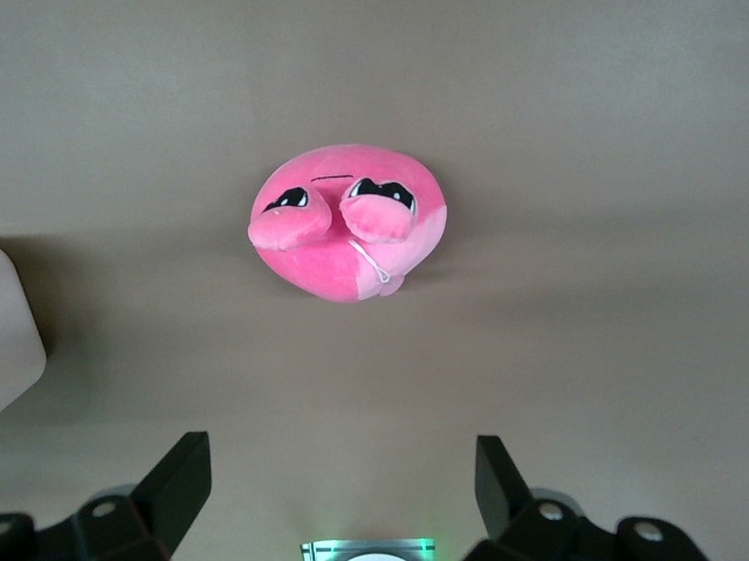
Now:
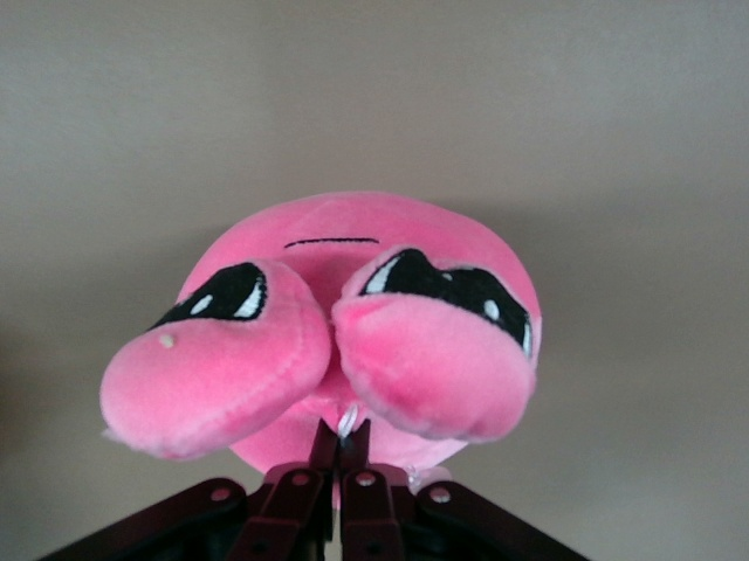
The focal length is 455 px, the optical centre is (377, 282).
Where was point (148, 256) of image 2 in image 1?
[174, 209]
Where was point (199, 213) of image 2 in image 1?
[208, 181]
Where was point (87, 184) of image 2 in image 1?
[137, 160]
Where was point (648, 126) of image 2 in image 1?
[530, 128]
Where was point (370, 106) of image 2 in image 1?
[322, 111]
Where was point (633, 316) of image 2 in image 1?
[525, 273]
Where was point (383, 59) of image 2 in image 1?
[330, 78]
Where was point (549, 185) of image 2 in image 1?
[453, 170]
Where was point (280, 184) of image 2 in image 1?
[261, 163]
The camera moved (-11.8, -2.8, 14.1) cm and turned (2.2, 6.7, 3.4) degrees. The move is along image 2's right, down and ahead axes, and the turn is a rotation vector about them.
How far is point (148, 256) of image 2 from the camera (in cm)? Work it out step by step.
Match in image 1: (174, 209)
Lens distortion: small
Without the rotation = (174, 209) rotated by (-2.2, -6.7, -3.4) degrees = (104, 237)
Disparity in x = 104 − 148 = -44 px
Pixels from centre = 104 − 377 = -273 px
Depth = (focal length × move right − pixels from centre × move ahead) ÷ disparity = (455 × (-11.8) − (-273) × 14.1) ÷ (-44) = (-5369 − (-3849.3)) ÷ (-44) = -1519.7 ÷ (-44) = 34.5 cm
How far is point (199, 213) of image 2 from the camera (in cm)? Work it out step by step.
Match in image 1: (208, 181)
Lens distortion: small
Without the rotation = (208, 181) rotated by (-2.2, -6.7, -3.4) degrees = (140, 207)
Disparity in x = 140 − 199 = -59 px
Pixels from centre = 140 − 377 = -237 px
Depth = (focal length × move right − pixels from centre × move ahead) ÷ disparity = (455 × (-11.8) − (-237) × 14.1) ÷ (-59) = (-5369 − (-3341.7)) ÷ (-59) = -2027.3 ÷ (-59) = 34.4 cm
